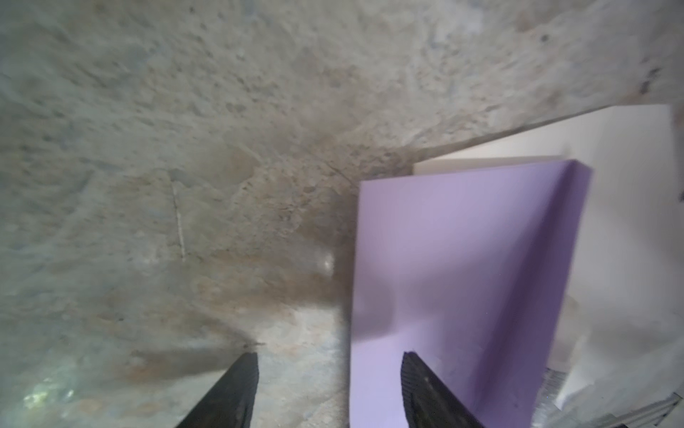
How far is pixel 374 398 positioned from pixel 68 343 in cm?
12.9

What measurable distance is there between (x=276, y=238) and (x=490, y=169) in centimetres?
8.8

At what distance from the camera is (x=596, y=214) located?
13.4cm

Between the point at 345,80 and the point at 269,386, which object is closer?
the point at 345,80

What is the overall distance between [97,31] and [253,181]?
44 mm

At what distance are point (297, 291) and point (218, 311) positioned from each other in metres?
0.03

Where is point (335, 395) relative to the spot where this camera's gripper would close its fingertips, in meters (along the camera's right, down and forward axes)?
(0.004, 0.032, 0.032)

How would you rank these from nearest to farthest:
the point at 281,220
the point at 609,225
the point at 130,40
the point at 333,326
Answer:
the point at 130,40 < the point at 281,220 < the point at 333,326 < the point at 609,225

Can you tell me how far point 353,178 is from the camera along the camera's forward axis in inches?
3.28

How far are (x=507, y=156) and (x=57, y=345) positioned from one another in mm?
172

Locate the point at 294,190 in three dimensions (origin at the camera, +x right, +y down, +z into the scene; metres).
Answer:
(-0.012, -0.011, 0.079)

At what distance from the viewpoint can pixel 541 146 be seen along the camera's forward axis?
0.10 metres

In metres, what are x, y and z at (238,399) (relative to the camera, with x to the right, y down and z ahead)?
(-0.027, 0.047, 0.071)

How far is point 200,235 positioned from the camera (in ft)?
0.25

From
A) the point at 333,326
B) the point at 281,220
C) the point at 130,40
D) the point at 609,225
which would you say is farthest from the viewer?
the point at 609,225

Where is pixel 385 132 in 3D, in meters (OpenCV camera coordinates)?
(0.019, -0.030, 0.080)

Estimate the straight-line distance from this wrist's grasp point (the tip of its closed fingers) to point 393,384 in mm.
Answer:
54

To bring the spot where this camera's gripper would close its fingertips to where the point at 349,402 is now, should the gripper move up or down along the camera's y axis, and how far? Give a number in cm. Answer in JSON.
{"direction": "down", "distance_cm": 3.4}

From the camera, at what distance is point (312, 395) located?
12.0 cm

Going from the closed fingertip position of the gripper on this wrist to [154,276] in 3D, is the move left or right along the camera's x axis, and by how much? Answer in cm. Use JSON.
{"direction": "left", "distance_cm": 5.4}

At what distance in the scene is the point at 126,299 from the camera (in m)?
0.07

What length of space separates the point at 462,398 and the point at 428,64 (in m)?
0.17

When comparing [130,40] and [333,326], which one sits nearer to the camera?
[130,40]

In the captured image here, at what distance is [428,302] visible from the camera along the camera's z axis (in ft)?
0.37

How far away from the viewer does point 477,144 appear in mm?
93

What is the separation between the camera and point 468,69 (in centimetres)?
8.1

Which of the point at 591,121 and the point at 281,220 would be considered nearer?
the point at 281,220
